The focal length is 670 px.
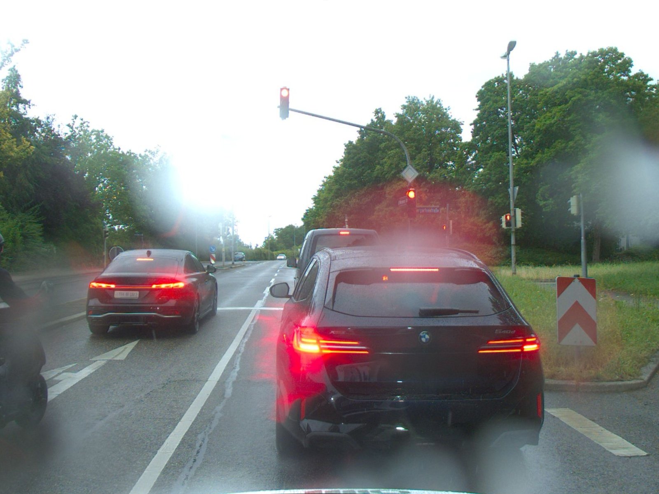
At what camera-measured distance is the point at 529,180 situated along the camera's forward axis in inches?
1899

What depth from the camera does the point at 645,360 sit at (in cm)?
769

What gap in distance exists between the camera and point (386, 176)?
2392 inches

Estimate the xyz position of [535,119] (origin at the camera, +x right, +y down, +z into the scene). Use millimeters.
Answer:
(15234, -9012, 49261)

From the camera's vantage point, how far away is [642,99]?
141 feet

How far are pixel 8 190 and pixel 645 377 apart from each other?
35.4 m

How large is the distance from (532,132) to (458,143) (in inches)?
566

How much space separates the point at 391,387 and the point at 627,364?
4476mm

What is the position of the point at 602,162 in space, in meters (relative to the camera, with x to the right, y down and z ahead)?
(8.03, -2.35, 19.61)

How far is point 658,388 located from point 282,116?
13973 mm

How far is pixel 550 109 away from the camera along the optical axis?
46700 millimetres

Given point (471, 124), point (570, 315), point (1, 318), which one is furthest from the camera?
point (471, 124)

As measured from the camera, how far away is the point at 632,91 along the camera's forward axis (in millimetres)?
42449

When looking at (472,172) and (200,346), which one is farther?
(472,172)

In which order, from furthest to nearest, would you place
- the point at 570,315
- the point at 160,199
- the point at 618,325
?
the point at 160,199
the point at 618,325
the point at 570,315

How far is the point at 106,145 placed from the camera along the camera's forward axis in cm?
7049

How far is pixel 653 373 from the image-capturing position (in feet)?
24.8

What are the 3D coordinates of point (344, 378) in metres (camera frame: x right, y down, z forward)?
(0.10, 0.77, 4.09)

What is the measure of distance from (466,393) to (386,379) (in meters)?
0.49

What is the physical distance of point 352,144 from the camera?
66782mm

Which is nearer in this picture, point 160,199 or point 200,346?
point 200,346

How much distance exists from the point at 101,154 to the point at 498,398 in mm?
72494

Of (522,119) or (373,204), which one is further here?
(373,204)
